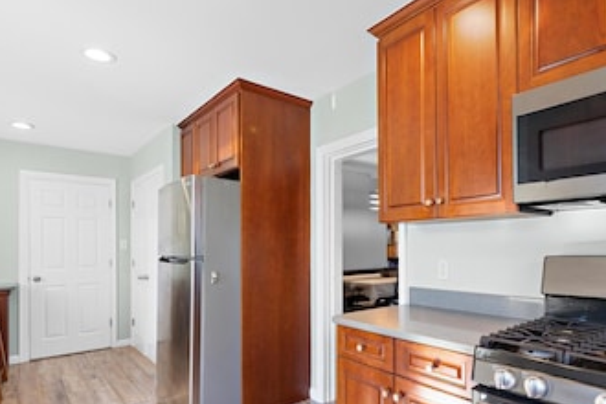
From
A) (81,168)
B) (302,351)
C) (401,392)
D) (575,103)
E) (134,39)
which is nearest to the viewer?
(575,103)

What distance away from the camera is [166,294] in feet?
10.5

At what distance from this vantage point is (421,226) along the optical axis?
2346 millimetres

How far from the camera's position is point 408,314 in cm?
200

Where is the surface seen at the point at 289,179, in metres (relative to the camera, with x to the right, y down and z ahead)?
(-0.08, -0.16, 3.38)

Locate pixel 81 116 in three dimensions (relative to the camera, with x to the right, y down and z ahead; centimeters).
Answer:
(-194, -73, 409)

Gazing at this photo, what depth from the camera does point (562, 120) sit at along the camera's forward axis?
1.40 m

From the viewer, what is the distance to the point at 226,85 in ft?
10.6

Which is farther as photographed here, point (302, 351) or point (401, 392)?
point (302, 351)

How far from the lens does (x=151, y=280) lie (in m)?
4.88

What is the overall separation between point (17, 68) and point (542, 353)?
11.4ft

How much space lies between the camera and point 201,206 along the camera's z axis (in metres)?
2.91

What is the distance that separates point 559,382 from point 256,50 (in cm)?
234

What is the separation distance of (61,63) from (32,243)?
2765mm

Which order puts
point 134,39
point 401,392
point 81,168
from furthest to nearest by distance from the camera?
1. point 81,168
2. point 134,39
3. point 401,392

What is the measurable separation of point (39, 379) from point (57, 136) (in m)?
2.45

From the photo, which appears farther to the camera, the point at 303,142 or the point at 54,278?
the point at 54,278

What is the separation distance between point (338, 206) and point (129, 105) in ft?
6.41

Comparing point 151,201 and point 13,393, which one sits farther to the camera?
point 151,201

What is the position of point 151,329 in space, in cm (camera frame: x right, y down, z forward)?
(-162, 143, 467)

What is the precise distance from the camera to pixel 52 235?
16.5 ft

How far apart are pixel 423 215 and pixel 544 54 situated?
2.61 feet

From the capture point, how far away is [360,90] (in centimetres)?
303
